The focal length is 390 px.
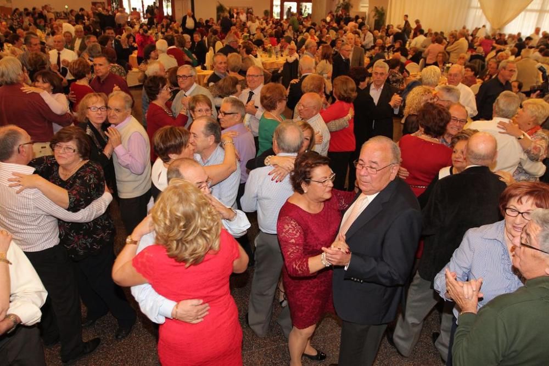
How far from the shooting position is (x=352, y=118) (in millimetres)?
4078

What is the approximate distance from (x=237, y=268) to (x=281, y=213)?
39cm

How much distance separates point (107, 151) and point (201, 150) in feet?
2.73

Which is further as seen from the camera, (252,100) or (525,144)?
(252,100)

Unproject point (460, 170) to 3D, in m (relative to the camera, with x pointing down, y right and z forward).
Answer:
(-0.08, 1.22, 2.54)

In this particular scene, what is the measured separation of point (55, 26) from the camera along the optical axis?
947 cm

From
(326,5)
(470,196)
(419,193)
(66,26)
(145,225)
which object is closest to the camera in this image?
(145,225)

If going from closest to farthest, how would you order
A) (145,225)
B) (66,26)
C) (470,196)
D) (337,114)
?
(145,225) < (470,196) < (337,114) < (66,26)

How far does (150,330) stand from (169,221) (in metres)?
1.70

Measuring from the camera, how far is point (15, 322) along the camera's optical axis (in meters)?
1.58

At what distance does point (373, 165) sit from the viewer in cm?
192

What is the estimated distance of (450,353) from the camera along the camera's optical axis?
2.10m

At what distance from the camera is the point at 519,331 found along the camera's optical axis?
122 centimetres

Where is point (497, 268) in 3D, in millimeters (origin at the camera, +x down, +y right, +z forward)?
(385, 1009, 1751)

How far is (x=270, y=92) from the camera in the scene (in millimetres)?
3426

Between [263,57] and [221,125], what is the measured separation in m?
6.60

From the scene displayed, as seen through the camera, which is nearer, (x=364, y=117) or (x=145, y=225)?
(x=145, y=225)

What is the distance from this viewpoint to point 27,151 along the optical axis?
7.05 ft

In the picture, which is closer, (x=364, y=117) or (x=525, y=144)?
(x=525, y=144)

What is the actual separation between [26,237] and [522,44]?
12.6 m

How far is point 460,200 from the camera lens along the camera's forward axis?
2178 mm

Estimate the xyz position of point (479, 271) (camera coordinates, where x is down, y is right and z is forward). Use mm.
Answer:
(416, 958, 1811)

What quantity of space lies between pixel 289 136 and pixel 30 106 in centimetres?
254
